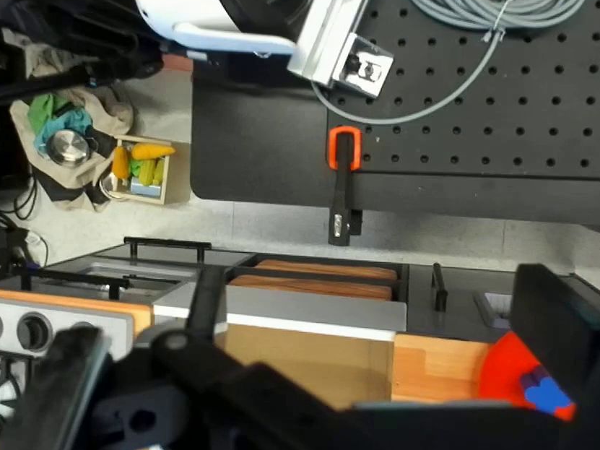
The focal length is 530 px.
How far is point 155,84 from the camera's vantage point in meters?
1.365

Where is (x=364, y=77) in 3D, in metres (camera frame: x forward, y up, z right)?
(0.485, 0.134, 0.059)

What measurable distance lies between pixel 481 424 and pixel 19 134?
62.36 inches

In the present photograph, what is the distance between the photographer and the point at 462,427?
3.55 inches

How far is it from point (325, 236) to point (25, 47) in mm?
942

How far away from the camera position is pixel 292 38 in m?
0.417

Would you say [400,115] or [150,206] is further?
[150,206]

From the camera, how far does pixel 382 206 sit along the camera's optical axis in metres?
0.510

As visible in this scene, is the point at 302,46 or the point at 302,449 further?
the point at 302,46

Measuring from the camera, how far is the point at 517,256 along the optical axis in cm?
122.6

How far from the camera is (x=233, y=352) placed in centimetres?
80.0

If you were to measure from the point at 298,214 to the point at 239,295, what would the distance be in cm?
46.5

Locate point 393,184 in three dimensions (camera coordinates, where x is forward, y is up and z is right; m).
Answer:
(0.504, 0.038, 0.088)

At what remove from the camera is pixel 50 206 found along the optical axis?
4.845 feet

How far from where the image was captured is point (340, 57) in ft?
1.521

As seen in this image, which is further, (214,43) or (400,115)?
(400,115)

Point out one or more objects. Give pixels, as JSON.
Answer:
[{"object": "block", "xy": [546, 395]}]

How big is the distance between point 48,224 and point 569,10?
55.71 inches
